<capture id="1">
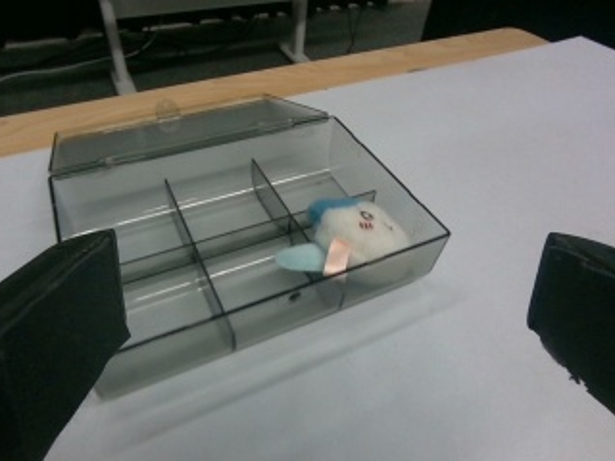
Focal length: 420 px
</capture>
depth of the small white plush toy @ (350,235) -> Around 8.4 in.
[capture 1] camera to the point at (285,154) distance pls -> Around 11.6 in.
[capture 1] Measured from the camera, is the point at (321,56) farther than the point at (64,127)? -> Yes.
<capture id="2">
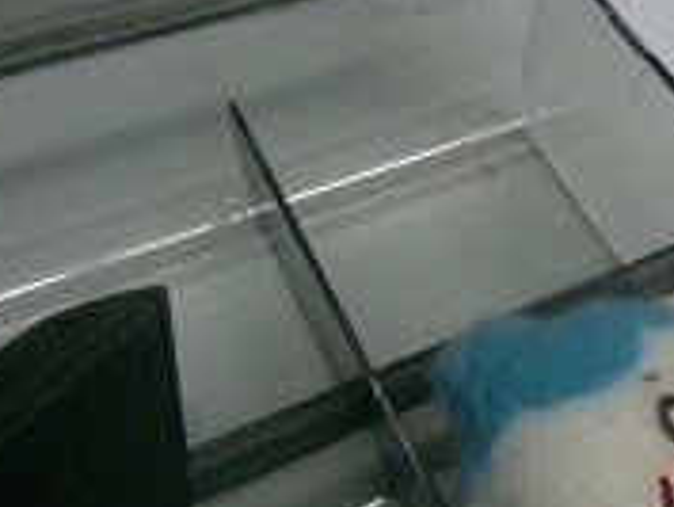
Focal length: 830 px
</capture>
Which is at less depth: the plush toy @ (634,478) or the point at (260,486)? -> The plush toy @ (634,478).
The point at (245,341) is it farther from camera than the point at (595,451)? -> Yes.
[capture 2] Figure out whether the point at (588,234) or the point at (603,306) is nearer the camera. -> The point at (603,306).
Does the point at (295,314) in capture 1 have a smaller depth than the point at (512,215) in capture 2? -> No.
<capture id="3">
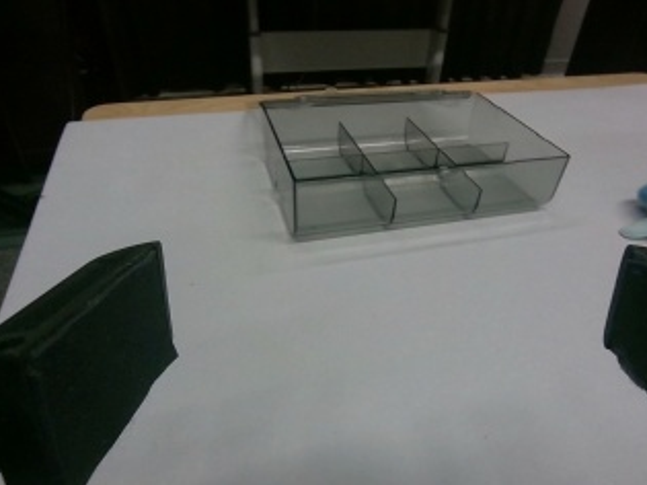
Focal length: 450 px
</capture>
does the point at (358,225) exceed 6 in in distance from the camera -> Yes.
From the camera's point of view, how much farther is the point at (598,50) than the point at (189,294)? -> Around 53.8 in.
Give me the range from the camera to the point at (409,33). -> Around 71.6 in.
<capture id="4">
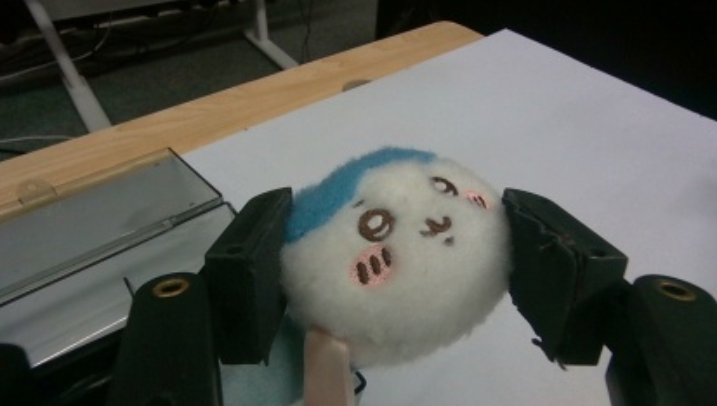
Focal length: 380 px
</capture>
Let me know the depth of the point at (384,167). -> Around 3.3 in.
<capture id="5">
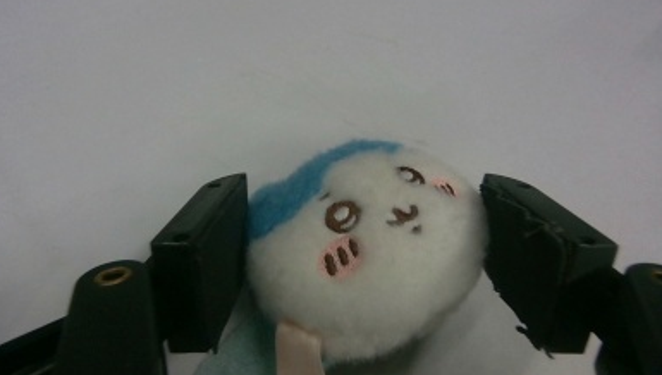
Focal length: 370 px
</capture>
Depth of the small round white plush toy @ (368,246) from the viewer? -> Around 2.8 in.
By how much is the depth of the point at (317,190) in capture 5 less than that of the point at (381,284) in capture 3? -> 6.5 in.
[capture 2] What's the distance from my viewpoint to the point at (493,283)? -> Around 6.2 in.
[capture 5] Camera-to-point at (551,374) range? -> Around 4.1 in.
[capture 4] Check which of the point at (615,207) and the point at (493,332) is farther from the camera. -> The point at (615,207).
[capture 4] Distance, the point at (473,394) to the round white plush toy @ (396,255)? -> Around 6.3 in.
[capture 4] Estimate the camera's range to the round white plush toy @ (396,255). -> Around 2.8 in.
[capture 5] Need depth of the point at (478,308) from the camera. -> Around 4.4 in.
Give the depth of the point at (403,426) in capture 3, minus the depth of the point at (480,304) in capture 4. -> 3.9 in.
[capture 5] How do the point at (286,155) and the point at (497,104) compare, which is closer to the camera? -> The point at (286,155).
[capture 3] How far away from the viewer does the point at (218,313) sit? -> Around 8.8 in.
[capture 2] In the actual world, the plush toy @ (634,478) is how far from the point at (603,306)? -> Around 1.2 in.
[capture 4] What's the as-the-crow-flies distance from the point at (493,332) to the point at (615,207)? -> Around 6.5 in.
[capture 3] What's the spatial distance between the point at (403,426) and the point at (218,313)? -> Around 4.1 in.
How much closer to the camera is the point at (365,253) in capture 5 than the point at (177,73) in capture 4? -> 58.6 in.
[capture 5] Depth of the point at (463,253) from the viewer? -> Around 3.0 in.
